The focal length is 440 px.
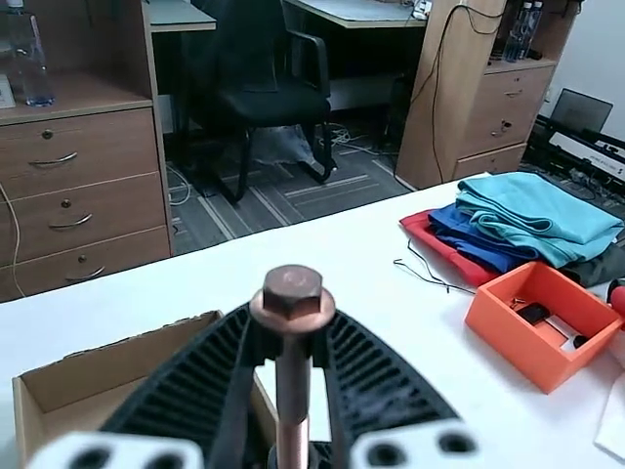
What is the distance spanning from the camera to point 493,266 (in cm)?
51.5

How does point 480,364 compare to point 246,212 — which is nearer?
point 480,364

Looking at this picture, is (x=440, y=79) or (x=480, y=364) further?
(x=440, y=79)

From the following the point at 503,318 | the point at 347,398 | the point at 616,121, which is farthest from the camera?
the point at 616,121

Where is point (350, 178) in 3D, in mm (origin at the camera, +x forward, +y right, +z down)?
(2496, 212, -320)

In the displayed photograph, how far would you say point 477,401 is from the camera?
39.8cm

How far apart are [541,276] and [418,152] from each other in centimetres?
200.2

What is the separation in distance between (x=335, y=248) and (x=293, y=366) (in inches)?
18.59

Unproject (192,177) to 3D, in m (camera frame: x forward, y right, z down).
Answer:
(2.344, -0.637, -0.305)

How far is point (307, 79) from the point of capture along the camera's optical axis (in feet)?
7.95

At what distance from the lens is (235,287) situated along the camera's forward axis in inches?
20.24

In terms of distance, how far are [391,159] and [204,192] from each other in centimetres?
118.8

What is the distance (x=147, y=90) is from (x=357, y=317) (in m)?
1.26

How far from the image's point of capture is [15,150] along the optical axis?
1297mm

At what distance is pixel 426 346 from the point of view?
0.45m

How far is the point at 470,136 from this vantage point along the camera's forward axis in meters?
2.15

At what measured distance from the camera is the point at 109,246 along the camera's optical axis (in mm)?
1607

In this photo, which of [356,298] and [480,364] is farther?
[356,298]

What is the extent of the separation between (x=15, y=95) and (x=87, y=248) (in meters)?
0.54

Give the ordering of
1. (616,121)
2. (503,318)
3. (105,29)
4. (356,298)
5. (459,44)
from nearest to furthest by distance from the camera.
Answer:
(503,318)
(356,298)
(105,29)
(459,44)
(616,121)

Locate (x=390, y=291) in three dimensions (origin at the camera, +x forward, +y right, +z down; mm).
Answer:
(524, 92, 68)

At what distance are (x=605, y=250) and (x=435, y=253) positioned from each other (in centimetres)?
20.2

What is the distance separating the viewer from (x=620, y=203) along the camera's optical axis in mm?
2514
